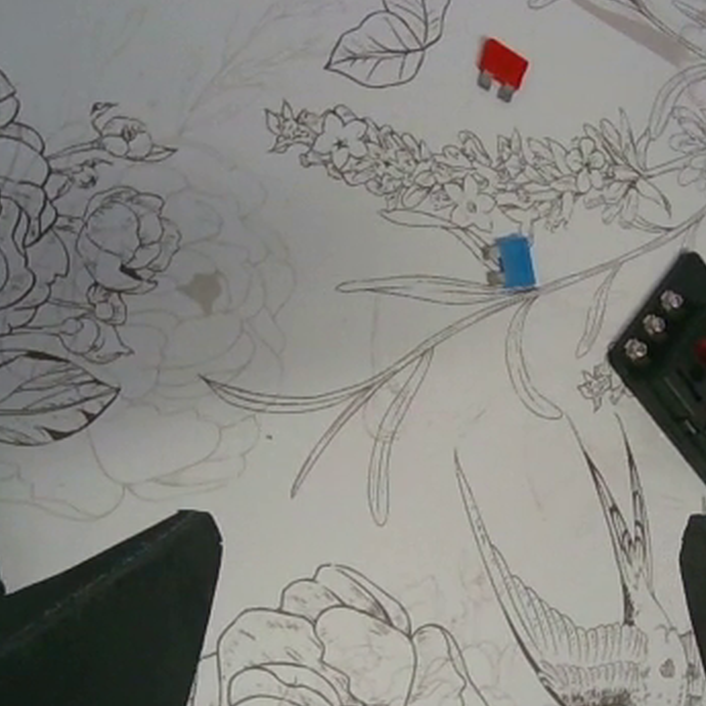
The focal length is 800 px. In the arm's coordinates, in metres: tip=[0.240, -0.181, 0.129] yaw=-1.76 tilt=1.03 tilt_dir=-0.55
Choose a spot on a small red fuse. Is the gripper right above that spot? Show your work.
Small red fuse: at (504, 66)
Spot straight below the gripper: (246, 506)
Gap right in the image ≈ 0.096 m
Gap up in the image ≈ 0.167 m
Image right, in the arm's axes = (cos(yaw), sin(yaw)) = (cos(-1.76), sin(-1.76)) = (-0.188, -0.982)
Image up, in the arm's axes = (-sin(yaw), cos(yaw)) = (0.982, -0.188)
Move = gap right × image right + gap up × image up = 0.096 × (-0.188, -0.982) + 0.167 × (0.982, -0.188) = (0.146, -0.126) m
New position = tip + move = (0.240, -0.181) + (0.146, -0.126) = (0.386, -0.307) m
Length of the move = √(0.146² + (-0.126)²) = 0.193 m
Lined up (within 0.02 m)? 0.193 ≥ 0.02, so no
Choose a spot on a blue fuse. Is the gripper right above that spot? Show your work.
Blue fuse: at (512, 246)
Spot straight below the gripper: (246, 506)
Gap right in the image ≈ 0.100 m
Gap up in the image ≈ 0.098 m
Image right, in the arm's axes = (cos(yaw), sin(yaw)) = (cos(-1.76), sin(-1.76)) = (-0.188, -0.982)
Image up, in the arm's axes = (-sin(yaw), cos(yaw)) = (0.982, -0.188)
Move = gap right × image right + gap up × image up = 0.100 × (-0.188, -0.982) + 0.098 × (0.982, -0.188) = (0.077, -0.117) m
New position = tip + move = (0.240, -0.181) + (0.077, -0.117) = (0.317, -0.298) m
Length of the move = √(0.077² + (-0.117)²) = 0.140 m
Lined up (within 0.02 m)? 0.140 ≥ 0.02, so no
